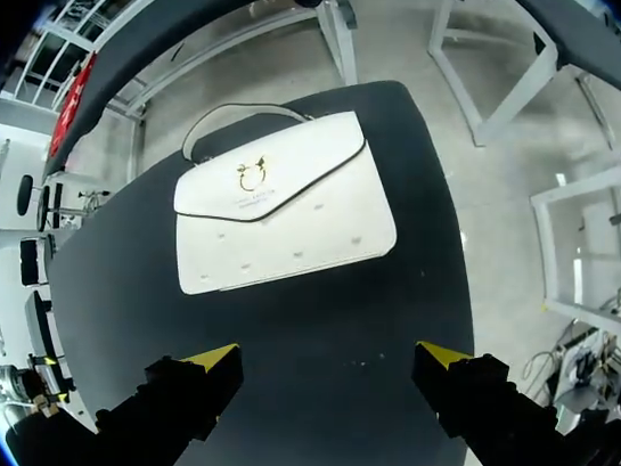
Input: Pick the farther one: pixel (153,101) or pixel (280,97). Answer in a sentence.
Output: Pixel (153,101) is the more distant one.
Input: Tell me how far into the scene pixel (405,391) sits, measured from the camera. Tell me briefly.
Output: 0.204 meters.
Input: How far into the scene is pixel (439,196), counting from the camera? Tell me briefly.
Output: Roughly 0.217 meters from the viewpoint.
